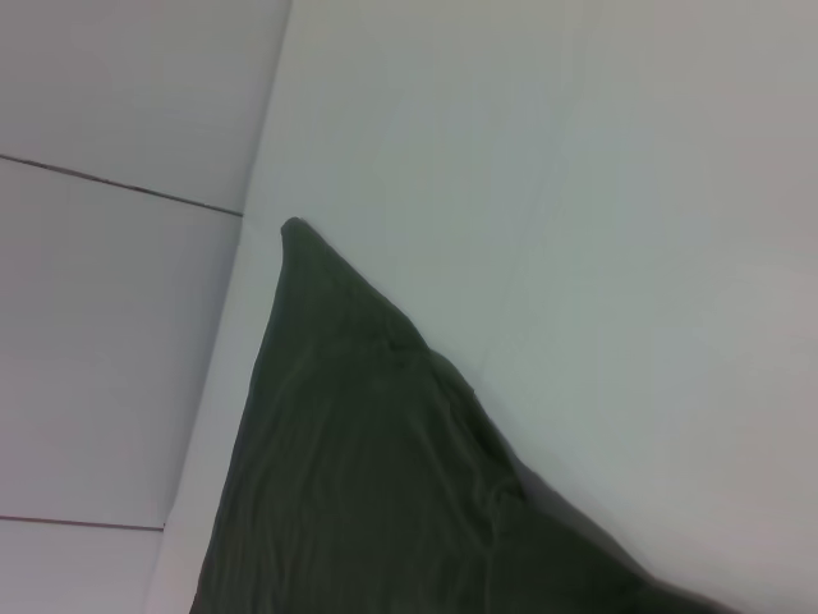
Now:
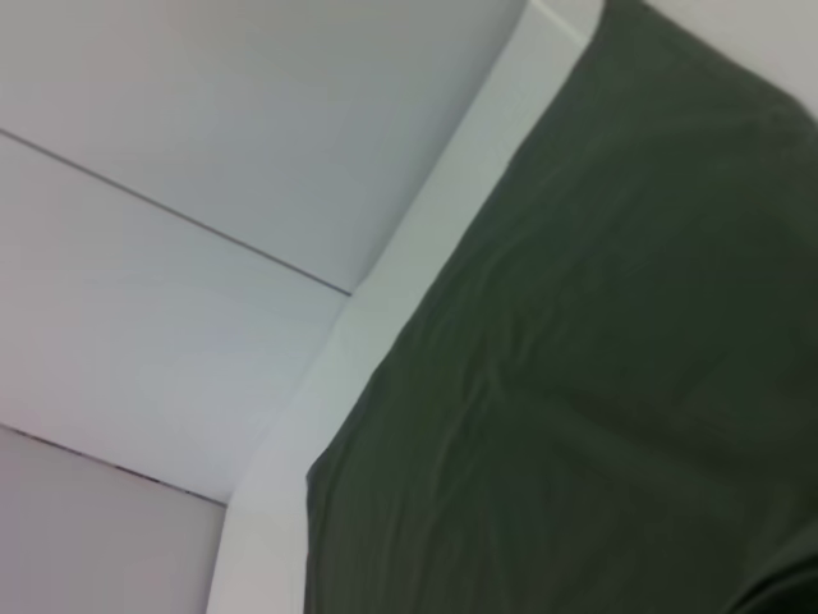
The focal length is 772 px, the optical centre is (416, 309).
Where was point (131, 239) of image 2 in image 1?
out of view
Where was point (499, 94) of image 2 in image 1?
[235, 310]
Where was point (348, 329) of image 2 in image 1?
[166, 570]
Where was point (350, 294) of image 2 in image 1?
[161, 531]
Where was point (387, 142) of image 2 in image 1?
[150, 377]
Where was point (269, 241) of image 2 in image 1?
[57, 509]
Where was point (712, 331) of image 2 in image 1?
[394, 545]
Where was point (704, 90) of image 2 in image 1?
[353, 314]
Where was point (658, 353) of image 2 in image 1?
[368, 571]
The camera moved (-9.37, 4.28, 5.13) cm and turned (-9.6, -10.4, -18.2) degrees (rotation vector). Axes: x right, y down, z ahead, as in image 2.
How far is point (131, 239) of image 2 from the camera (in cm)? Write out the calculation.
In image 1: out of view, so can't triangulate
Estimated depth ~ 90.7 cm
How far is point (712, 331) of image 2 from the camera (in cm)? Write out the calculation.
In image 1: (394, 545)
Lens distortion: small
With the camera's turn undone = (394, 545) rotated by (9.6, 10.4, 18.2) degrees = (481, 415)
Shift in x = 481 - 712 = -231 px
Pixels from centre = 481 - 416 = 65 px
Depth = (focal length * move right - pixels from centre * move ahead) / shift = (772 * (-9.37) - 65 * 5.13) / (-231) = (-7233.64 - 333.45) / (-231) = -7567.09 / (-231) = 32.8 cm
